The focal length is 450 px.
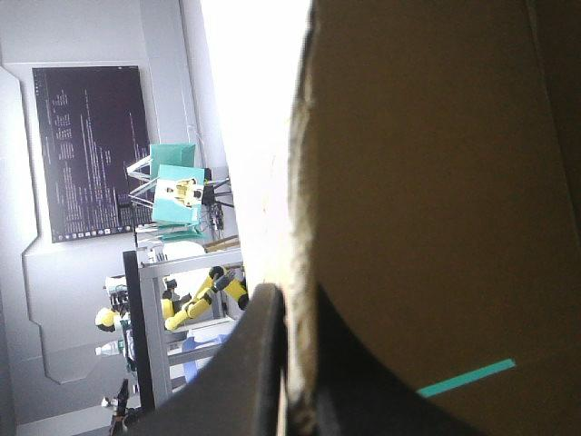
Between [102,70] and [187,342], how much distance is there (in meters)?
3.146

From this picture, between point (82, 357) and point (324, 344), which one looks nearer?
point (324, 344)

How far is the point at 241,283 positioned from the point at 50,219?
8.455ft

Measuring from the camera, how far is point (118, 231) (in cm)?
497.6

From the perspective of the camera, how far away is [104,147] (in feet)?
16.330

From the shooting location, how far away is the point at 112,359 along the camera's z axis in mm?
4826

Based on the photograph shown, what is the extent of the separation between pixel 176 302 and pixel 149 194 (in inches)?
33.40

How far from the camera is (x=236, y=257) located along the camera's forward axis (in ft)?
6.113

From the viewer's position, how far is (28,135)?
4.798 meters

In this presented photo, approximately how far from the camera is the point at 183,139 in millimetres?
4971

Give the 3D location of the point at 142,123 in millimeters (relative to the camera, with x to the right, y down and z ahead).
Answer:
(-1627, -811, 5073)

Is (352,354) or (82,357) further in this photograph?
(82,357)

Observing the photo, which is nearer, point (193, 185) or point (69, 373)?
point (193, 185)

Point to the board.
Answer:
(435, 182)

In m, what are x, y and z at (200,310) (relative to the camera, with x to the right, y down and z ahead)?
(-0.641, 0.847, 3.334)

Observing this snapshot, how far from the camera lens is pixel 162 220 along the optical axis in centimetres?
322.3

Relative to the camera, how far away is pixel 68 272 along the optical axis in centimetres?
480.9

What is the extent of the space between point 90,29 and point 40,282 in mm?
2713
